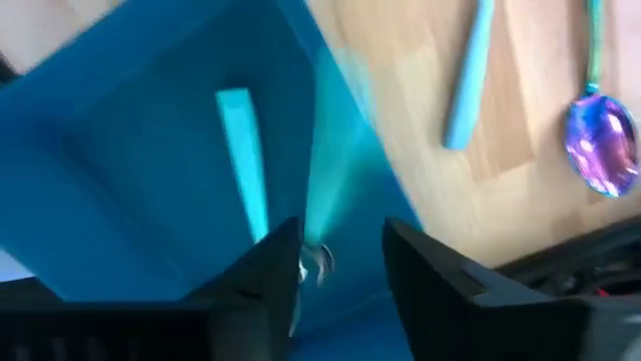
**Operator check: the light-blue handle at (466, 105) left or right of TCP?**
right

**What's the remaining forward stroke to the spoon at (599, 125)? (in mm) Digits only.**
106

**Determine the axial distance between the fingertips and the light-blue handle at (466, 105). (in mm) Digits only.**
109

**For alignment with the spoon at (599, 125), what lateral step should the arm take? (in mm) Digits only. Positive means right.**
165

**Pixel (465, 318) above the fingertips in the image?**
no

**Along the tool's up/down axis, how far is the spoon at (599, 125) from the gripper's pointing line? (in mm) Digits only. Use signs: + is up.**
16

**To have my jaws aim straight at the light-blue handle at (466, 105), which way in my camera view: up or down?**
up

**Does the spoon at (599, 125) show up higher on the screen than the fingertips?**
yes

